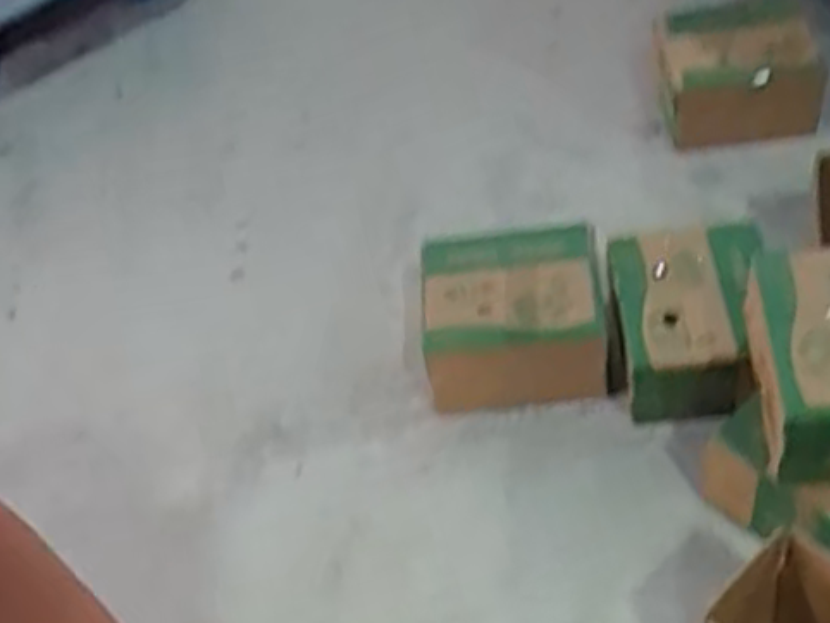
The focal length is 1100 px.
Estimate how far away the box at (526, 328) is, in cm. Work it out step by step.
Edge pixels: (510, 231), (510, 408)
True size ~ 23.2 cm
Size in pixels = 408 - 231 = 177 px
Depth = focal length * true size / size in pixels = 1100 * 23.2 / 177 = 144.2 cm
